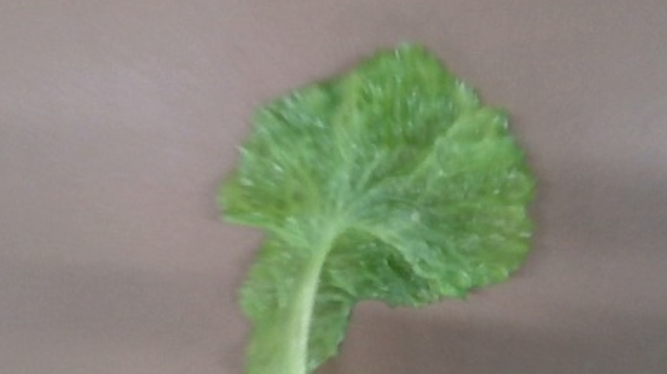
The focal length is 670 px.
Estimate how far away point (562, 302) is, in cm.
29.1
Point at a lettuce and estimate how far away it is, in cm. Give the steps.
Pixel: (385, 184)
Opposite edges: (240, 305), (492, 107)
Span in the image = sqrt((492 - 240)^2 + (305 - 107)^2) = 320 px
Physical span: about 14.0 cm
Distance from the camera = focal length * physical span / span in the image = 670 * 14.0 / 320 = 29.3 cm
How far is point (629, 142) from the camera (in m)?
0.284
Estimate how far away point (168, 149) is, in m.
0.311
